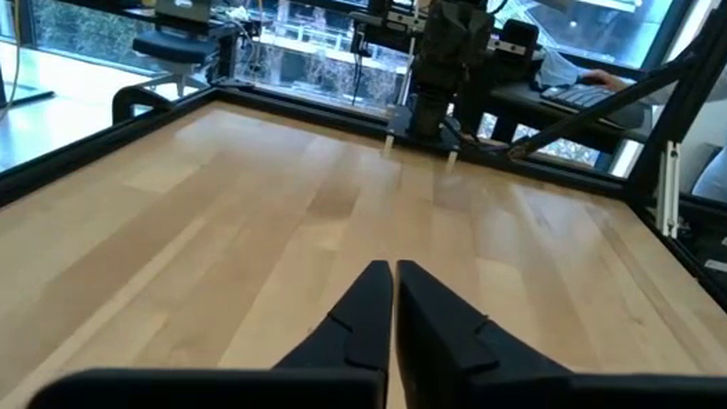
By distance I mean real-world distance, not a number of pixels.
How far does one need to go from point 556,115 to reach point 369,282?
1.044 metres

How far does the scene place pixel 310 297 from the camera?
1.183 ft

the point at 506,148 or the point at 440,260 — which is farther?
the point at 506,148

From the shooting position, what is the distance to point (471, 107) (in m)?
1.095

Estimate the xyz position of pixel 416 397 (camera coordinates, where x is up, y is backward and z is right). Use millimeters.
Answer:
(-37, -85, 10)

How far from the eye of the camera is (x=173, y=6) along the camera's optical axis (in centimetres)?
188.3

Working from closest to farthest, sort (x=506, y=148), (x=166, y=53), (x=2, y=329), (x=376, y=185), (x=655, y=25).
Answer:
(x=2, y=329) < (x=376, y=185) < (x=506, y=148) < (x=655, y=25) < (x=166, y=53)

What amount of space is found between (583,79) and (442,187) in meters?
0.982

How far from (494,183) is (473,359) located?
0.658 m

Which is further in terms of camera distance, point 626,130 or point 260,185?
point 626,130

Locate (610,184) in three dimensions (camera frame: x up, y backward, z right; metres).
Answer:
(0.033, -0.754, 0.412)

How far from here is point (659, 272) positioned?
537 millimetres

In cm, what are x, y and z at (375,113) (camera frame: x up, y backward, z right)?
(17.0, -84.4, 2.1)

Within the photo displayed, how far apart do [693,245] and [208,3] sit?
189.4cm

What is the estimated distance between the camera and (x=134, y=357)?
272 millimetres

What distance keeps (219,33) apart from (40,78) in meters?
2.127

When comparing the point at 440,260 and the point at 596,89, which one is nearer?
the point at 440,260

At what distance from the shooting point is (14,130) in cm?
248.6

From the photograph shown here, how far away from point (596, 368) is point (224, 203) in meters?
0.371

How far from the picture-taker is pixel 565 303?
1.422ft

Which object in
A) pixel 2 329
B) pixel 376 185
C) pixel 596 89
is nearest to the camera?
pixel 2 329

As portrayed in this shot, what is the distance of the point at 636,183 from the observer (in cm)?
72.7

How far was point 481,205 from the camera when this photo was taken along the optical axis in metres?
0.602
